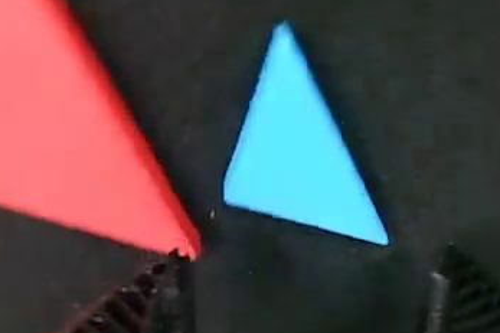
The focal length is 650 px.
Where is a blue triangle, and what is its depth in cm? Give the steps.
Position in the image: (296, 156)
Endpoints: (223, 184), (338, 131)
Size in pixels = √((338 − 223)² + (184 − 131)²) = 127 px
Real size ≈ 2.5 cm
Depth = focal length × real size / size in pixels = 650 × 2.5 / 127 = 12.8 cm
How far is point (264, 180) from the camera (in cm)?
13.2
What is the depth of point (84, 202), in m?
0.134
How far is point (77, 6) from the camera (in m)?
0.120
